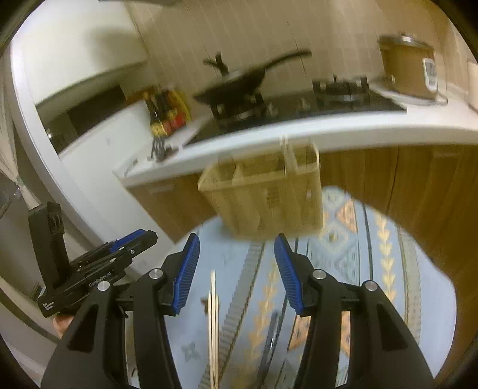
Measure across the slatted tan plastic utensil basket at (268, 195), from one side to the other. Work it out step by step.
Physical size: about 15.0 cm
Opposite edges: (256, 155), (268, 238)
Apparent size = sqrt((268 - 256)^2 + (238 - 155)^2) = 84 px
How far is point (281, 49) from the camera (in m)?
0.67
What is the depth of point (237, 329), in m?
0.23
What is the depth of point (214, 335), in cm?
22.8
